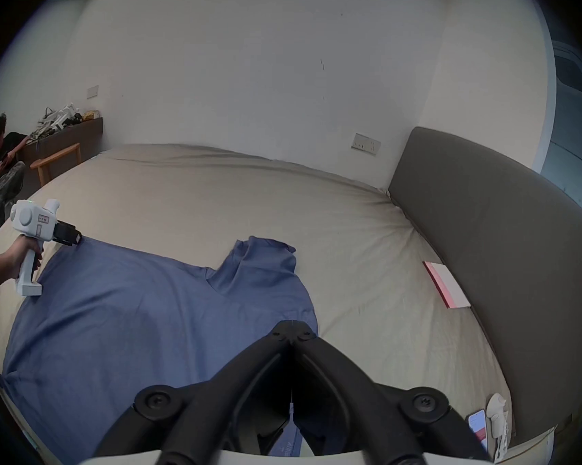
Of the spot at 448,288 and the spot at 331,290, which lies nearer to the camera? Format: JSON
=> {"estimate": "spot at 331,290"}
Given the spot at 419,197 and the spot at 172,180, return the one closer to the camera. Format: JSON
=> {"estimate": "spot at 172,180"}
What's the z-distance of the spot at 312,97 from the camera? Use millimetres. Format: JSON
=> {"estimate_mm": 924}
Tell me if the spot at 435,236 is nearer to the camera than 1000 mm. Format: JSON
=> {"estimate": true}
